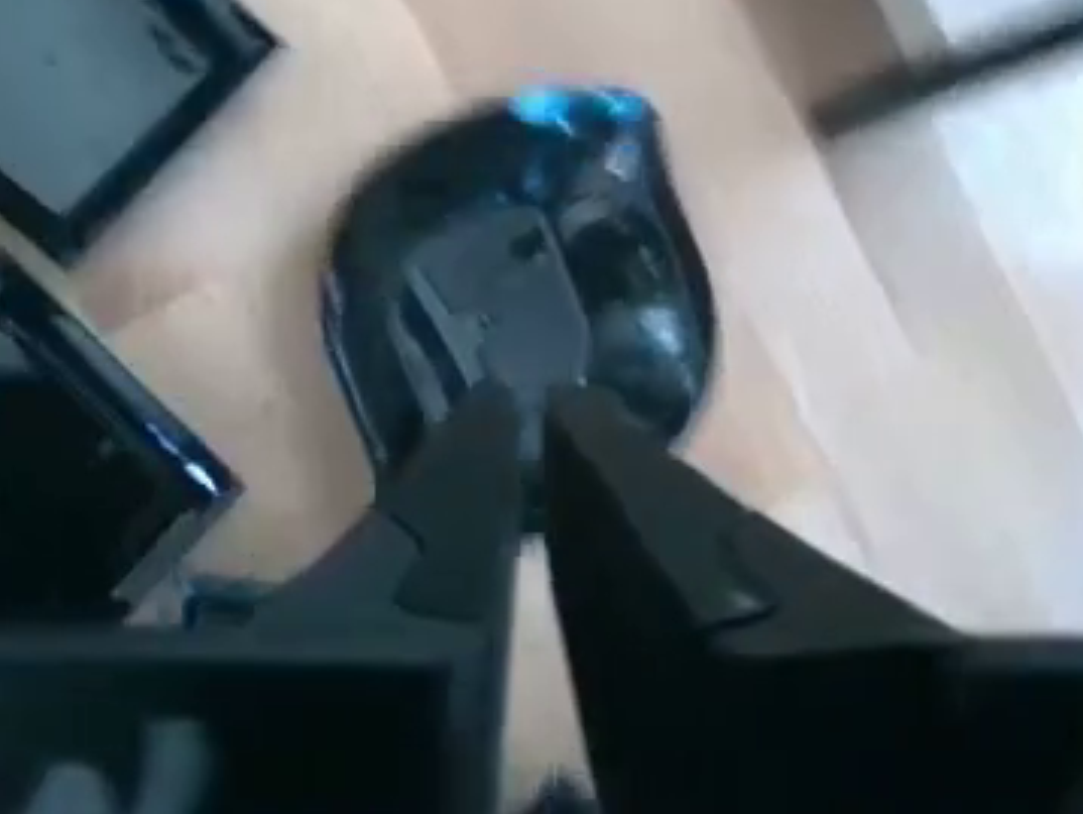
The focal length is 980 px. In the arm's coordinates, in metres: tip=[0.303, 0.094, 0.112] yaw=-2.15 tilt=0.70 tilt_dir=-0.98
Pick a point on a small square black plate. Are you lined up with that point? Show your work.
Small square black plate: at (28, 25)
Where the gripper would land if it went straight down: (344, 488)
Error right in the image ~ -0.068 m
Error up in the image ~ 0.084 m
Image right, in the arm's axes = (cos(yaw), sin(yaw)) = (cos(-2.15), sin(-2.15)) = (-0.547, -0.837)
Image up, in the arm's axes = (-sin(yaw), cos(yaw)) = (0.837, -0.547)
Move = error right * image right + error up * image up = -0.068 * (-0.547, -0.837) + 0.084 * (0.837, -0.547) = (0.108, 0.011) m
Goal = tip + move = (0.303, 0.094) + (0.108, 0.011) = (0.411, 0.105) m
Length of the move = sqrt(0.108**2 + 0.011**2) = 0.109 m
Lined up (within 0.02 m)? 0.109 >= 0.02, so no
